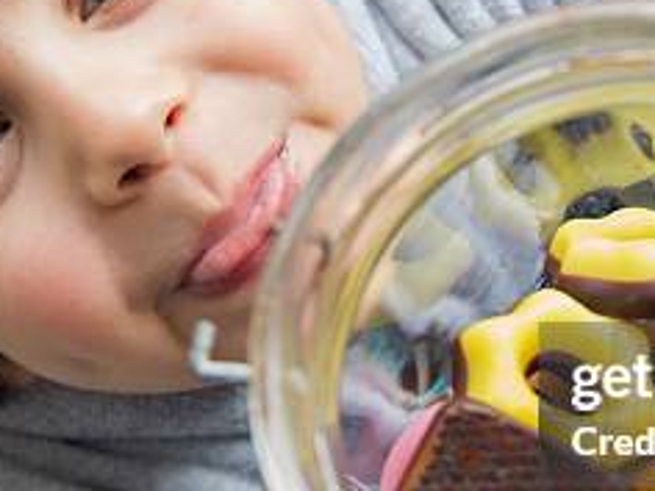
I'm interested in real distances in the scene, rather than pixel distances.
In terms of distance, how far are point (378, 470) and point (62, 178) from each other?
18 cm

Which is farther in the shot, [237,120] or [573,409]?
[237,120]

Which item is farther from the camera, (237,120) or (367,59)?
(367,59)

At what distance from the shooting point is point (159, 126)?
41 cm

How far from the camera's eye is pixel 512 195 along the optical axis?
316mm

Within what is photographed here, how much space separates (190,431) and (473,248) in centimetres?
30

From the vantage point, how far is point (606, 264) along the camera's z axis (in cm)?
29

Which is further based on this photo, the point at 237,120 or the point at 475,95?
the point at 237,120

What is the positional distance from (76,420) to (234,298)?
6.8 inches

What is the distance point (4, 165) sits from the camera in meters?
0.45

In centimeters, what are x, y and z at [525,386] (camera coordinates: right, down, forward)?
(4, 3, 29)

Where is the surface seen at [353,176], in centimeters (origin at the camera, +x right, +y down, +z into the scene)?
(1, -1, 27)

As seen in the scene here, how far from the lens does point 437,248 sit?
32cm

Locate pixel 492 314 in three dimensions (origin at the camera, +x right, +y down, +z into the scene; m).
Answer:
(0.04, 0.02, 0.33)

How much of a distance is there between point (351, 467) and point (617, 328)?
2.5 inches

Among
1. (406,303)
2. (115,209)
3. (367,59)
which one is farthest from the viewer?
(367,59)

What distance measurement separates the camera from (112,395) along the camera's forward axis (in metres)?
0.59

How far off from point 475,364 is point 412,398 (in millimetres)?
31

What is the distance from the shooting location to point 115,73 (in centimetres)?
42

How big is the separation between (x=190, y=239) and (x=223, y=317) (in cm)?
3

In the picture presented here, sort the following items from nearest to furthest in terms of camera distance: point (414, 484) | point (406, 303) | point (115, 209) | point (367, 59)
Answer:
point (414, 484) → point (406, 303) → point (115, 209) → point (367, 59)

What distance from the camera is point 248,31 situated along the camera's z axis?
45 cm

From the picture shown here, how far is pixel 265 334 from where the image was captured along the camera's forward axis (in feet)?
0.85
